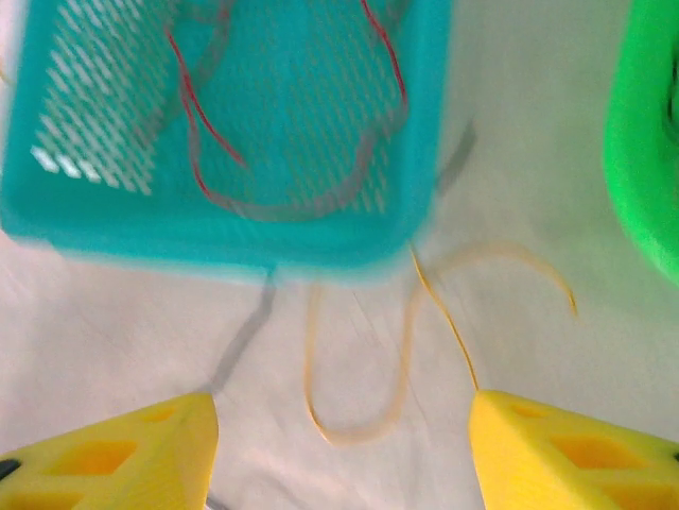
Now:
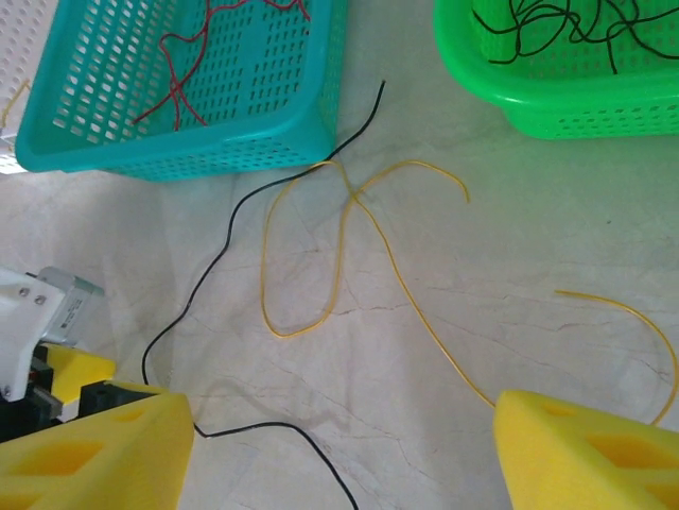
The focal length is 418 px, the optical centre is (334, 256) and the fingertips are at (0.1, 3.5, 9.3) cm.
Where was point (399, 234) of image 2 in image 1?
[481, 342]
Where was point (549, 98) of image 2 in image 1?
out of view
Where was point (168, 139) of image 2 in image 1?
[196, 245]
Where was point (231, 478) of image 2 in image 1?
out of view
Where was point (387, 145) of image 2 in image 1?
[474, 217]
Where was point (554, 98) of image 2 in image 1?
out of view
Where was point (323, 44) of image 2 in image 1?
[425, 163]
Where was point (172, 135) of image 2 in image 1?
[201, 234]
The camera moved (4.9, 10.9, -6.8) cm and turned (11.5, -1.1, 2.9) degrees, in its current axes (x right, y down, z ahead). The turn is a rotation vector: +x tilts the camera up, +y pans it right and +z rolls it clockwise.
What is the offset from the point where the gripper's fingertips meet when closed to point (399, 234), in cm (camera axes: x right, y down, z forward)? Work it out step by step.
Match in image 1: (481, 342)
Lens distortion: small
With the camera's turn undone = (481, 342) rotated by (-11.5, 1.1, -2.9) degrees = (506, 427)
Shift in y = 427 − 234 = 193 px
Pixels from centre = 427 − 256 = 171 px
Depth = (focal length × move down − pixels from centre × move ahead) / shift = (418 × 10.9 − 171 × (-6.8)) / 193 = (4556.2 − (-1162.8)) / 193 = 5719 / 193 = 29.6 cm
Right of the camera = (x − centre x) × depth / focal length = (399 − 334) × 29.6 / 418 = 4.6 cm
Down from the camera = (y − centre y) × depth / focal length = (234 − 256) × 29.6 / 418 = -1.6 cm
From the fingertips = (right, down, depth) − fingertips = (4.6, -1.6, 29.6) − (0.1, 3.5, 9.3) = (4.5, -5.1, 20.3) cm
Between the fingers? no
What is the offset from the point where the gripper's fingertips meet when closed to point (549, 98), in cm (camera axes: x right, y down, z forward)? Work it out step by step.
Match in image 1: out of view, so can't triangulate
Depth by eye ≈ 19.0 cm
Right of the camera ≈ 9.9 cm
Down from the camera ≈ -7.3 cm
From the fingertips = (right, down, depth) − fingertips = (9.9, -7.3, 19.0) − (0.1, 3.5, 9.3) = (9.8, -10.8, 9.7) cm
Between the fingers? no
